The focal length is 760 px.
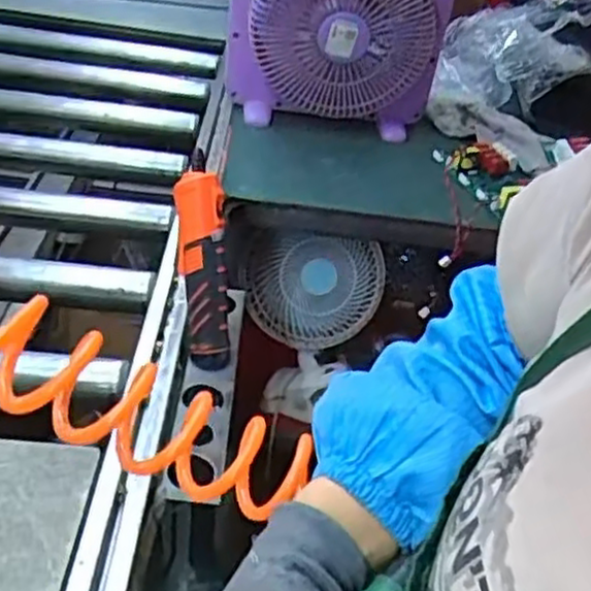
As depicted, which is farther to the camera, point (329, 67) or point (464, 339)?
point (329, 67)

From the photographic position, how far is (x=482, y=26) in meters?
1.265

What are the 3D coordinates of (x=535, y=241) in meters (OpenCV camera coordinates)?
(0.115, -0.026, 0.359)

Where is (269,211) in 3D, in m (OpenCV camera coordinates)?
(-0.033, -0.108, 0.978)

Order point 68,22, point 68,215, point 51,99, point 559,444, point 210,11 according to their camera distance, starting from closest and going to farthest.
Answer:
point 559,444, point 68,215, point 51,99, point 68,22, point 210,11

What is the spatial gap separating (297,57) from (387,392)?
746mm

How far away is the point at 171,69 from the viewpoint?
136.8cm

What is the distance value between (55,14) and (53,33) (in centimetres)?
8.0

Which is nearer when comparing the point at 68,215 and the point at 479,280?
the point at 479,280

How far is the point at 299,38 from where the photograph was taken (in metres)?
1.031

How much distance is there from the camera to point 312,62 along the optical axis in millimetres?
1054

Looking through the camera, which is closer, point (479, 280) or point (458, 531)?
point (458, 531)

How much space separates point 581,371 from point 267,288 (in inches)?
33.69

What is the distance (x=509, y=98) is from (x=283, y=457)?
0.672m

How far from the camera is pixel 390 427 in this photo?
1.289 ft

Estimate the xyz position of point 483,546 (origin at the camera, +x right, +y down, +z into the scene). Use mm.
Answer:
(62, 83, 256)

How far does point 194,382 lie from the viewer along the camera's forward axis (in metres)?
0.757

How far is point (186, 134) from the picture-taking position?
1221 mm

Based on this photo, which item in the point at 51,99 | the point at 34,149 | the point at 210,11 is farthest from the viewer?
the point at 210,11

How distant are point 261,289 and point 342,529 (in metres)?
0.730

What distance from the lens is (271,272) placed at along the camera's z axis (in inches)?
43.13

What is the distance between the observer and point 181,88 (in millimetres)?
1306

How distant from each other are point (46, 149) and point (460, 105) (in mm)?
627
